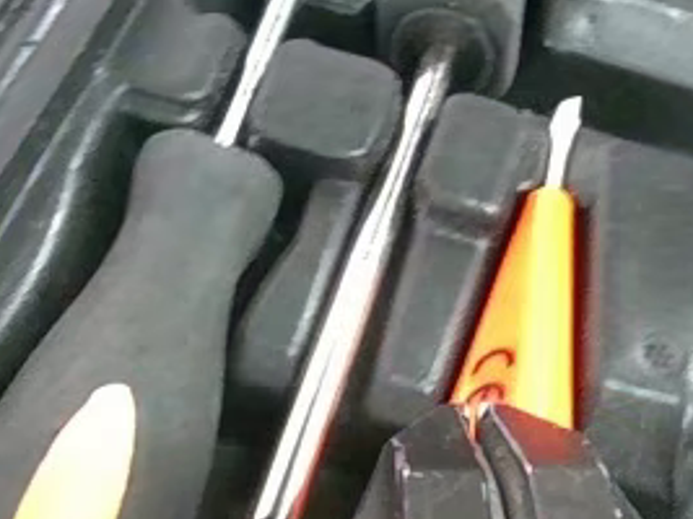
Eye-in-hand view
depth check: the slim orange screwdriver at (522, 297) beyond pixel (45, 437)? Yes.
